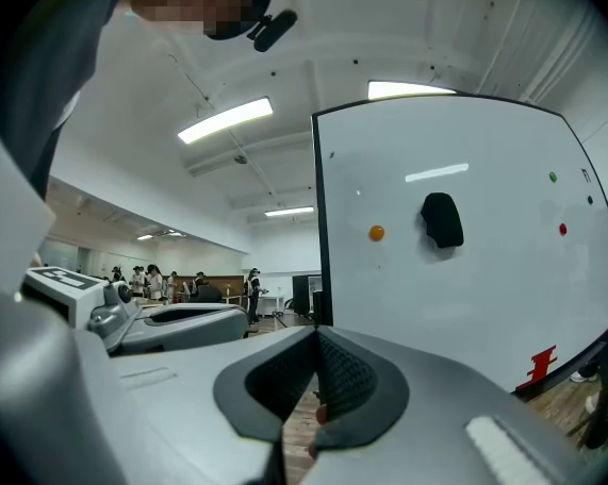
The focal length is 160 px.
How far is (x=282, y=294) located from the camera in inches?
175.32

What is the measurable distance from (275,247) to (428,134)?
15.881 feet

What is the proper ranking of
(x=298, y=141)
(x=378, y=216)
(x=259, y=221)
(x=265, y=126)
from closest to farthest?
(x=378, y=216)
(x=265, y=126)
(x=298, y=141)
(x=259, y=221)

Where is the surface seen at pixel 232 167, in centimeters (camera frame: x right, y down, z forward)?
(-157.1, -163.7, 321.9)

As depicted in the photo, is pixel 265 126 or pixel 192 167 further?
pixel 192 167

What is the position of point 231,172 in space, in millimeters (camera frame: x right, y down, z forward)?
(-1666, -1591, 3388)

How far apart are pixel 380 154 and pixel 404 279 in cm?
30.6

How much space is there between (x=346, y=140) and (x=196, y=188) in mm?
4071

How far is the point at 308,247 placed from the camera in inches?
185.57

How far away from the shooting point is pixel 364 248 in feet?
1.07

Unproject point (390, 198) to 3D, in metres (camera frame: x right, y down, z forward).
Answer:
(0.191, -0.100, 0.323)

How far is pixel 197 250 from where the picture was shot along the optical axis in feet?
16.34

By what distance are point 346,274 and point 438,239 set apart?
0.20 meters

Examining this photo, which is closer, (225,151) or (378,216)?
(378,216)

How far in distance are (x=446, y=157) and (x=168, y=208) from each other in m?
3.83

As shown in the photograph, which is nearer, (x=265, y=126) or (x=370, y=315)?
(x=370, y=315)

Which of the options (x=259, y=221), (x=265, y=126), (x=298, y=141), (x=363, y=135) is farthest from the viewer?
(x=259, y=221)

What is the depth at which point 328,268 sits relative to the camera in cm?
34.8

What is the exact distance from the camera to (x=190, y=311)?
5.53 inches

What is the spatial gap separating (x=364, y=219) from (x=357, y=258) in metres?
0.09

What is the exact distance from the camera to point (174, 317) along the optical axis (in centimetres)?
13.0

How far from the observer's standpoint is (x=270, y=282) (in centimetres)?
466.9

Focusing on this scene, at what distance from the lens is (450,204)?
9.35 inches
